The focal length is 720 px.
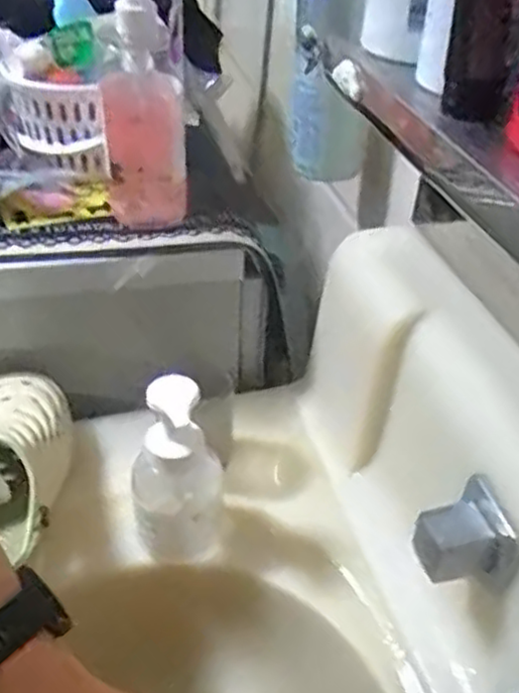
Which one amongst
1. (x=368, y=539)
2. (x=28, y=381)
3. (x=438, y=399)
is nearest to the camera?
(x=438, y=399)

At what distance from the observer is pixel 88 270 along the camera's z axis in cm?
64.1

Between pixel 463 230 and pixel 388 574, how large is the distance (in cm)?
26.9

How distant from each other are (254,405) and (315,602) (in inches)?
8.77

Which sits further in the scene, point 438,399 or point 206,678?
point 206,678

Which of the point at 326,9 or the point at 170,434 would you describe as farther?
the point at 326,9

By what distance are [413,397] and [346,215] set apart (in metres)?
0.353

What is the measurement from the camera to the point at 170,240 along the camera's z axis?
24.03 inches

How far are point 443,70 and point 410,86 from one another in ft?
0.200

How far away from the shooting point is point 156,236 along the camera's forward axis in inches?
24.36

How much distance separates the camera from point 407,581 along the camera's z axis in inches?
20.75

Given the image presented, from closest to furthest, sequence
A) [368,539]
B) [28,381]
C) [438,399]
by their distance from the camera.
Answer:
1. [438,399]
2. [368,539]
3. [28,381]

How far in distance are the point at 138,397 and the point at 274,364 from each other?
14.9 centimetres

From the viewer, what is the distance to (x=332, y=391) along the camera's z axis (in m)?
0.664

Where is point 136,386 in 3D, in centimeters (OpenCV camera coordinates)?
(-10.9, 3.6, 64.1)

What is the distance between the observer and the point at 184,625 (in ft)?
2.014

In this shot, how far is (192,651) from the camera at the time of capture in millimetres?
609

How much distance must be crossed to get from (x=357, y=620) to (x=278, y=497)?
13.1cm

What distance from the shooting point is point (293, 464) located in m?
0.640

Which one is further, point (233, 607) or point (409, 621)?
point (233, 607)

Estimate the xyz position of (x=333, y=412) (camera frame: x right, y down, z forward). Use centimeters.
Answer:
(6.8, 6.1, 65.9)

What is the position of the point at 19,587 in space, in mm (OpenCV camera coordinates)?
(-127, 128, 376)

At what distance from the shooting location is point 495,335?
504mm
